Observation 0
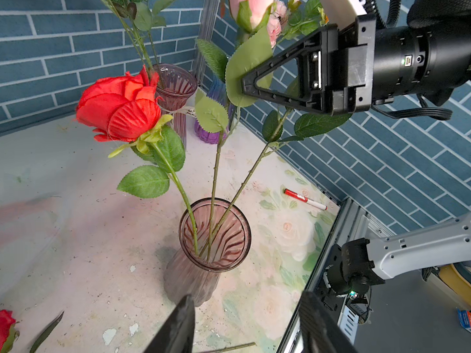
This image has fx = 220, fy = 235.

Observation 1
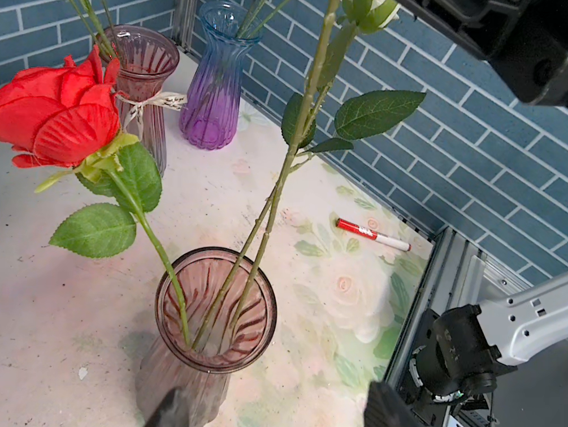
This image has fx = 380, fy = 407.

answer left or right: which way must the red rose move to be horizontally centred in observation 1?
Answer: Right.
